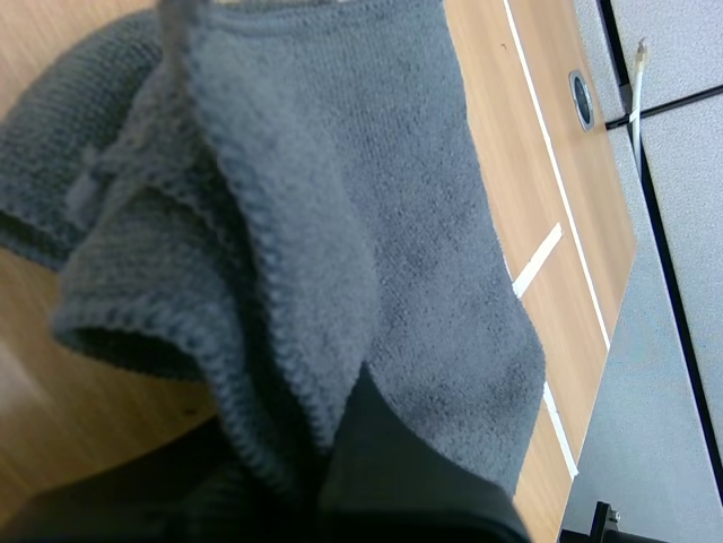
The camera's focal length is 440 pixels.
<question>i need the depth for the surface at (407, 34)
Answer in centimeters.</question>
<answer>Maybe 16.2 centimeters.</answer>
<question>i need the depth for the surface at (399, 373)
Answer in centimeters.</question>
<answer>Maybe 15.0 centimeters.</answer>
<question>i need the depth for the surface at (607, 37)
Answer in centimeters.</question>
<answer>Maybe 54.5 centimeters.</answer>
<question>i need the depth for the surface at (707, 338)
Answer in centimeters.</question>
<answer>Maybe 65.1 centimeters.</answer>
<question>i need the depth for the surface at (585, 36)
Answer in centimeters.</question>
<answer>Maybe 55.5 centimeters.</answer>
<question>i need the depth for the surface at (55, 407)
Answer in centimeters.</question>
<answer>Maybe 9.2 centimeters.</answer>
